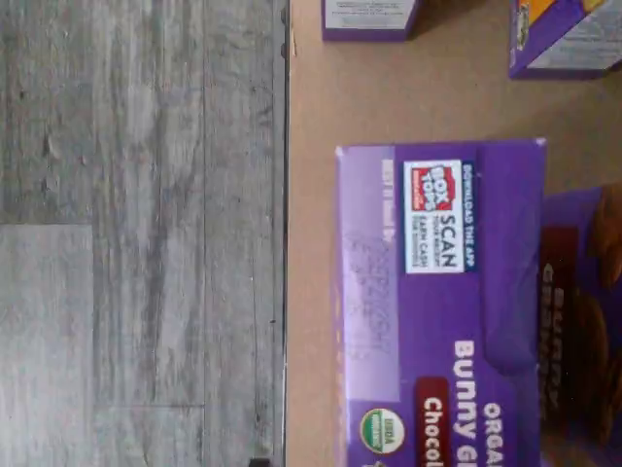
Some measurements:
### What is the Euclidean distance between the bottom shelf located at (311, 291) and the purple box located at (438, 320)? Use cm.
20.8 centimeters.

### What is the Euclidean distance between the spot at (292, 157) and the spot at (224, 333)? Use cm.
14.0 centimeters.

### What is the Euclidean distance between the spot at (175, 318) and the spot at (598, 366)? Use cm.
27.3 centimeters.

### What is the Euclidean distance between the spot at (200, 149) and the spot at (95, 305)? Use cm.
12.9 centimeters.

### Pick the farther one: the bottom shelf located at (311, 291) or the purple box located at (438, 320).
The bottom shelf.

### What's the distance to the spot at (84, 387) from the camera position? Use cm.
40.3 centimeters.

### What's the depth of the spot at (200, 149) in this frame? Use cm.
40.1 centimeters.

